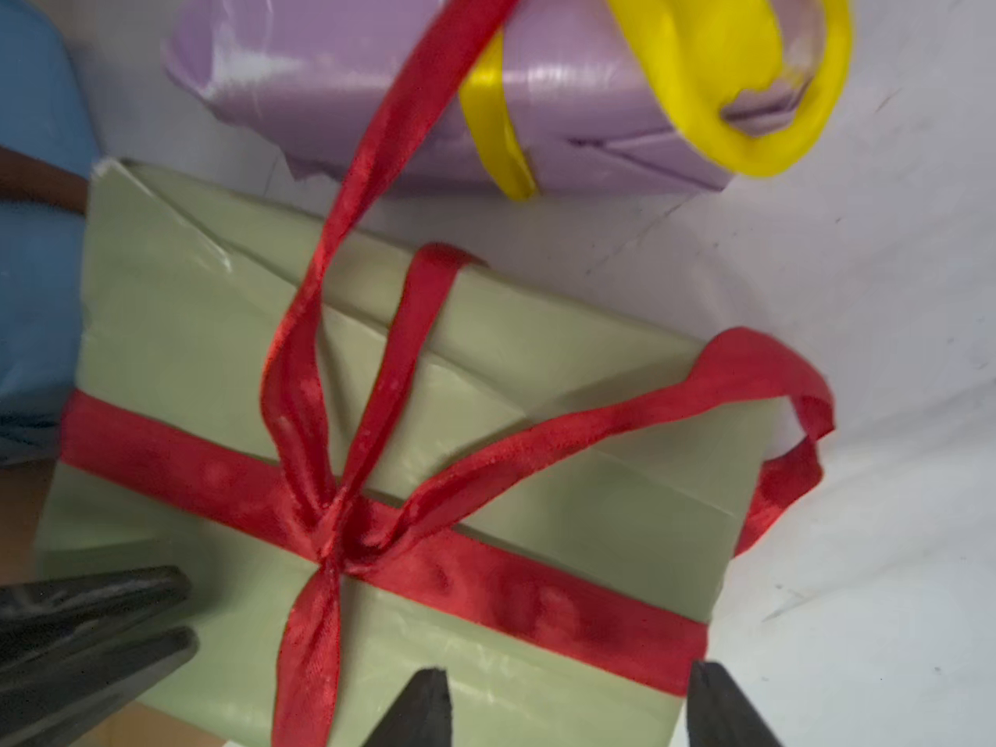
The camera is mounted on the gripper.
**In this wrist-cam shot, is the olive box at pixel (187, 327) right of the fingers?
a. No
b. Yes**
a. No

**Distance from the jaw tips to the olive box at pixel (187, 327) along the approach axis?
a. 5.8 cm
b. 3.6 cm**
a. 5.8 cm

